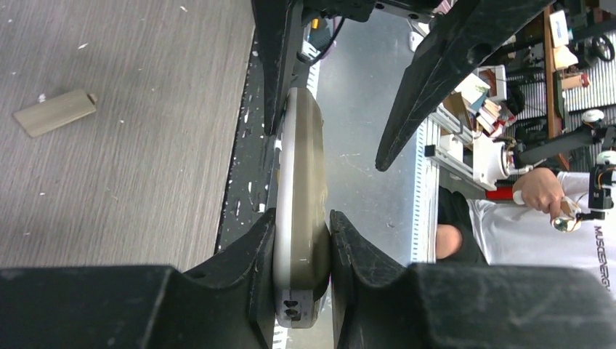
Quick one: the white shirt at 552,247 or the point at 145,233, which is farther out from the camera?
the white shirt at 552,247
What is the distance between the camera and the point at 37,210? (in inches) Round it.
11 inches
In this picture, how far from the camera is the point at 357,101? (in inches) Round it.
23 inches
